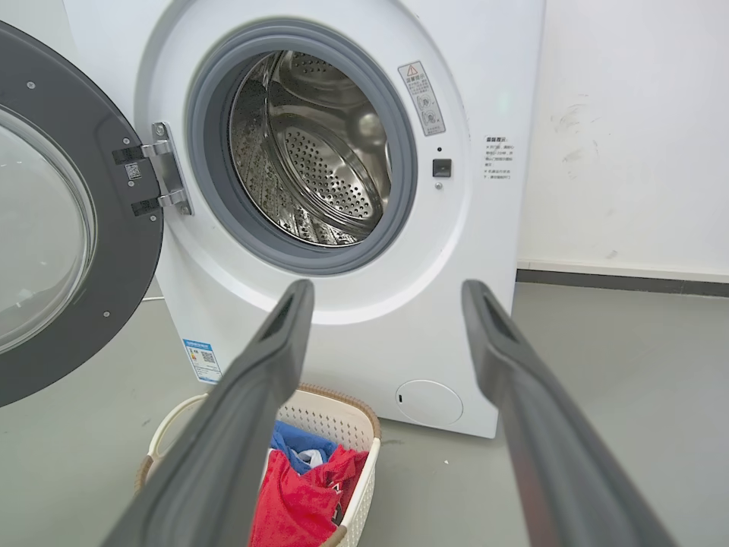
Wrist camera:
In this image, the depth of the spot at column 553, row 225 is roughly 1.000 metres.
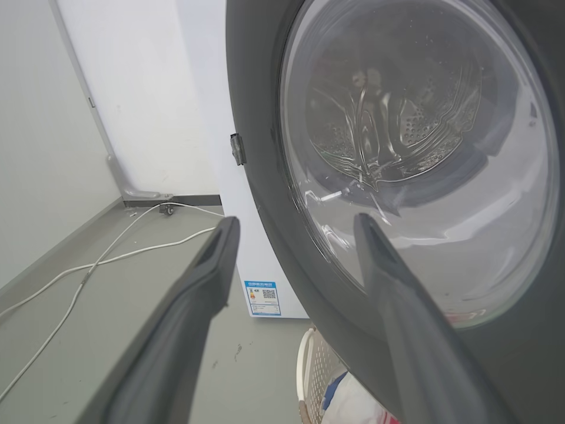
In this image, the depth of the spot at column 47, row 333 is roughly 0.791 metres.
